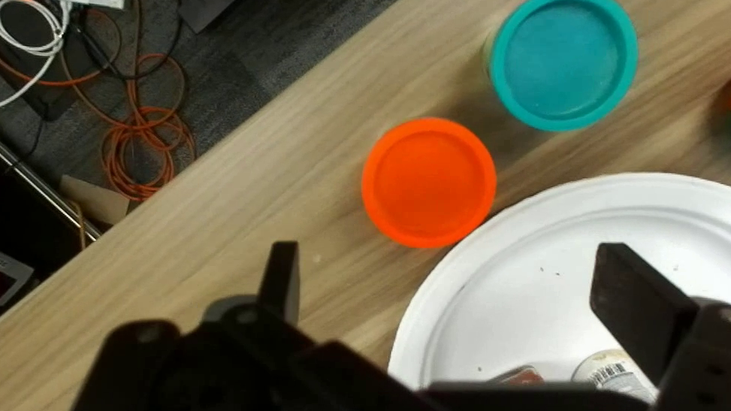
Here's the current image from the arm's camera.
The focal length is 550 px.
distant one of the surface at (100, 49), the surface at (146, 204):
surface at (100, 49)
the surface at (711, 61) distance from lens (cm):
25
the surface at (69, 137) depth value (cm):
135
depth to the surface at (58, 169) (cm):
137
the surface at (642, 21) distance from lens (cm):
25
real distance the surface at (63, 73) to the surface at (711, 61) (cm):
140
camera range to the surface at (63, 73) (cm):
131
